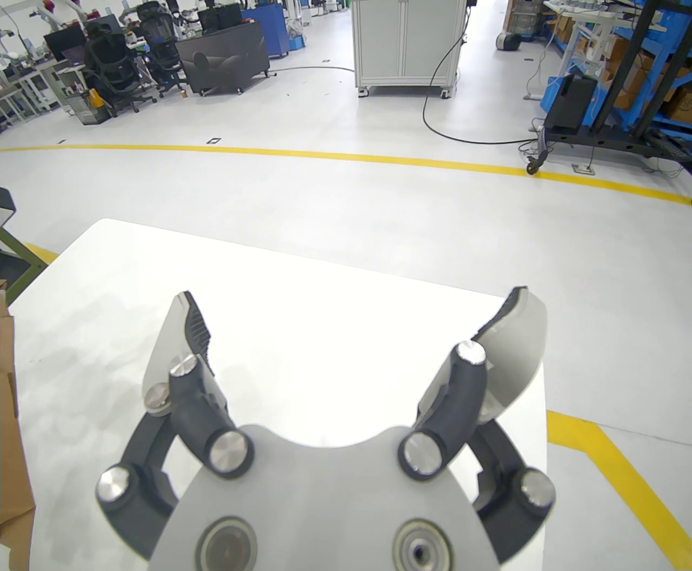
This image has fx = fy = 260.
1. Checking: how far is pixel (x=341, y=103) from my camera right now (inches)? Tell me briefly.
The z-distance from the camera to pixel (x=341, y=103) is 96.7 in.
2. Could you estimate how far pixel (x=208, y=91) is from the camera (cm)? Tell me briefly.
In this image, the depth of pixel (x=208, y=91) is roughly 291.9 cm.
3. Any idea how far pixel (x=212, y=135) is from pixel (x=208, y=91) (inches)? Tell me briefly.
Straight-line distance, pixel (x=212, y=135) to pixel (x=208, y=91): 48.0 in.
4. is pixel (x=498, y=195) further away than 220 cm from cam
No.
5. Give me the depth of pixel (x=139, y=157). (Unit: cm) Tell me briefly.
Relative to the camera, pixel (x=139, y=157) sits at a depth of 211.5 cm.
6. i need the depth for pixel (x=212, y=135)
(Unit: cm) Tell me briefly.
The distance from the camera to pixel (x=212, y=135) is 223.2 cm.
